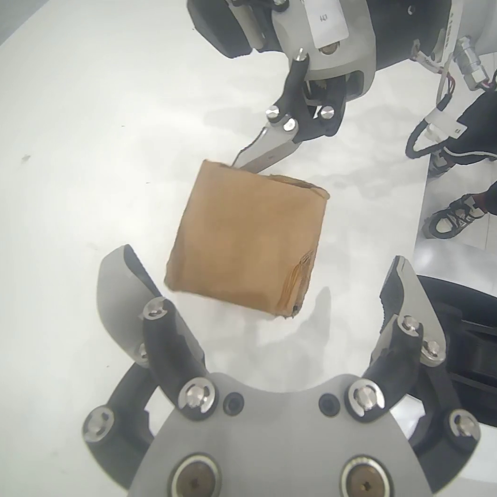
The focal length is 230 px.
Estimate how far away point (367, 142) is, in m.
0.26
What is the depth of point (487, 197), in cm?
84.2
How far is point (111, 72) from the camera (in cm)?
25.1
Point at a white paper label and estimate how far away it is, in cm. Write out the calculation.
Position in the image: (326, 16)
Endpoints: (309, 24), (343, 15)
Span in pixels = sqrt((343 - 309)**2 + (24 - 15)**2) = 35 px
True span ~ 1.9 cm
Distance = focal length * true span / span in pixels = 230 * 1.9 / 35 = 12.5 cm
